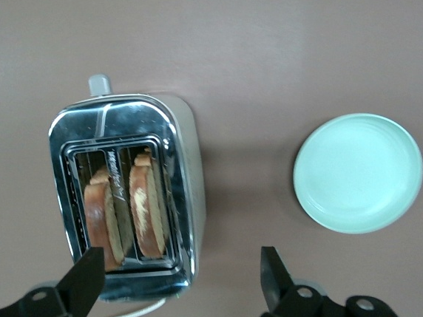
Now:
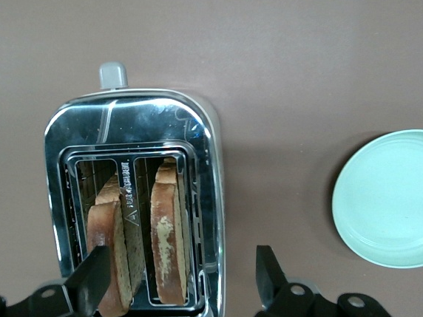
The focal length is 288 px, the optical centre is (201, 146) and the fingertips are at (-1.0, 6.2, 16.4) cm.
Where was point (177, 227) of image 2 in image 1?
[151, 197]
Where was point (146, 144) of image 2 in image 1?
[126, 137]
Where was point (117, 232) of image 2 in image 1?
[107, 204]
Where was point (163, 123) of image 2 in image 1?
[137, 120]
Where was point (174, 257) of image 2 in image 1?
[149, 218]
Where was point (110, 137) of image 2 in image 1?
[99, 133]
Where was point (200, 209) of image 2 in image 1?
[170, 184]
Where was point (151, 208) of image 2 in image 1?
[130, 183]
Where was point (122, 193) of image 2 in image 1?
[110, 176]
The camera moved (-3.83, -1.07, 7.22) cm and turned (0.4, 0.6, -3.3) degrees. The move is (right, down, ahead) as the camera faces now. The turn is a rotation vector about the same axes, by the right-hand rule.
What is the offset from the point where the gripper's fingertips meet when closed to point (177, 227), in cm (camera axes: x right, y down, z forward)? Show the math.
In image 1: (151, 197)
Lens distortion: small
With the camera's turn undone = (151, 197) rotated by (-0.4, -0.6, 3.3) degrees = (145, 196)
Disparity in x = 145 - 177 = -32 px
Pixels from centre = 145 - 201 = -56 px
Depth = (focal length · move right - pixels from centre · move ahead) / disparity = (288 · (-3.83) - (-56) · 7.22) / (-32) = (-1103.04 - (-404.32)) / (-32) = -698.72 / (-32) = 21.8 cm
Right of the camera = (x - centre x) · depth / focal length = (177 - 201) · 21.8 / 288 = -1.8 cm
Down from the camera = (y - centre y) · depth / focal length = (227 - 146) · 21.8 / 288 = 6.1 cm
From the fingertips = (right, down, depth) - fingertips = (-1.8, 6.1, 21.8) - (-1.0, 6.2, 16.4) = (-0.8, -0.1, 5.4) cm
Between the fingers? no
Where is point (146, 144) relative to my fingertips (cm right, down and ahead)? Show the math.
In image 1: (126, 137)
Lens distortion: small
With the camera's turn undone = (126, 137) rotated by (-0.4, -0.6, 3.3) degrees = (123, 135)
Disparity in x = 123 - 146 = -23 px
Pixels from centre = 123 - 201 = -78 px
Depth = (focal length · move right - pixels from centre · move ahead) / disparity = (288 · (-3.83) - (-78) · 7.22) / (-23) = (-1103.04 - (-563.16)) / (-23) = -539.88 / (-23) = 23.5 cm
Right of the camera = (x - centre x) · depth / focal length = (146 - 201) · 23.5 / 288 = -4.5 cm
Down from the camera = (y - centre y) · depth / focal length = (144 - 146) · 23.5 / 288 = -0.2 cm
From the fingertips = (right, down, depth) - fingertips = (-4.5, -0.2, 23.5) - (-1.0, 6.2, 16.4) = (-3.5, -6.4, 7.1) cm
Between the fingers? no
